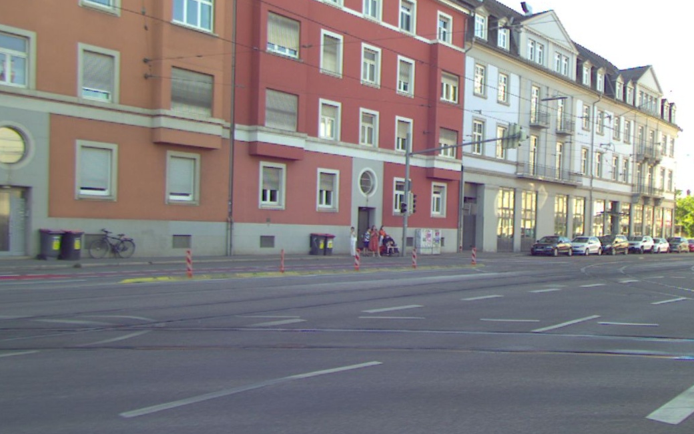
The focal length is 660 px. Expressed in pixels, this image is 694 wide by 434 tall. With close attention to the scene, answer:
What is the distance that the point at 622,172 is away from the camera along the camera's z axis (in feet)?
210

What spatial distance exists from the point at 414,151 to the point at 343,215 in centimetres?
698

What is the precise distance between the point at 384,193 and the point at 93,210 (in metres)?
16.9

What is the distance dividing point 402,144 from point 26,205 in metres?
21.2

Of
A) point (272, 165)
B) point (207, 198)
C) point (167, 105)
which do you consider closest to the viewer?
point (167, 105)

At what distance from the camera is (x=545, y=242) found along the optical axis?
44.5 m

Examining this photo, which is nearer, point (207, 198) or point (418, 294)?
point (418, 294)

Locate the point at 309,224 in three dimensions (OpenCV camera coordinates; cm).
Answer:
(-181, 38, 3330)

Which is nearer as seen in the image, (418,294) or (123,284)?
(418,294)

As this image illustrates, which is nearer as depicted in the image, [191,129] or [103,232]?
[103,232]

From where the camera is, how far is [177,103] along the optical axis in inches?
1077

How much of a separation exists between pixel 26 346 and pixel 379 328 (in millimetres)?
4319

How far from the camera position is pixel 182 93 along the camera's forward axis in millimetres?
27470

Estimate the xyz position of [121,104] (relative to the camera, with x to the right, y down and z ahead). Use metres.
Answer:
(-8.56, -4.10, 26.03)

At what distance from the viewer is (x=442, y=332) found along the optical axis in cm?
891

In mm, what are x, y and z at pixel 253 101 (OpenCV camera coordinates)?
(-4122, -4935, 30051)

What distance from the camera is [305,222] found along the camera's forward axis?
3304 centimetres

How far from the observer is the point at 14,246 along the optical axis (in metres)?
23.9

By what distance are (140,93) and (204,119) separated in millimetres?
2667

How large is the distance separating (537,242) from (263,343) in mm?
39360

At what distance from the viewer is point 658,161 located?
71.3 m

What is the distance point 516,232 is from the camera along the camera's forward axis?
48429mm

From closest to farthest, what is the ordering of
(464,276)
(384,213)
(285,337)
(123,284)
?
(285,337)
(123,284)
(464,276)
(384,213)
